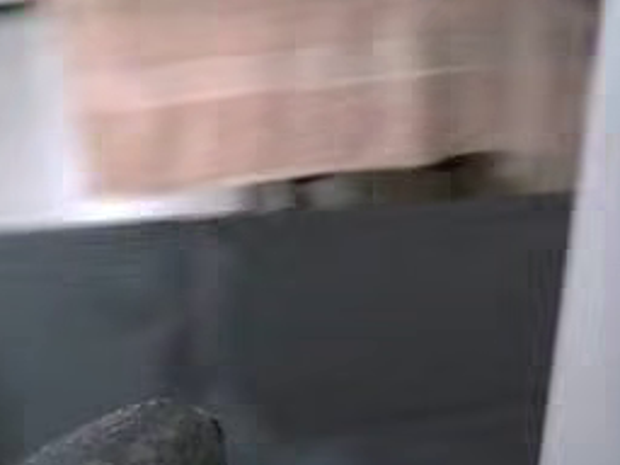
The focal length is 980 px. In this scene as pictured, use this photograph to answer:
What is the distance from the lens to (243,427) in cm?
32.8

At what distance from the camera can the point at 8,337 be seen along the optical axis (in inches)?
14.95

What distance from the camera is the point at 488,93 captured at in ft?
3.159

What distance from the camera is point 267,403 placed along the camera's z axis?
341 mm

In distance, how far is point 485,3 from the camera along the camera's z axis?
92.1 cm
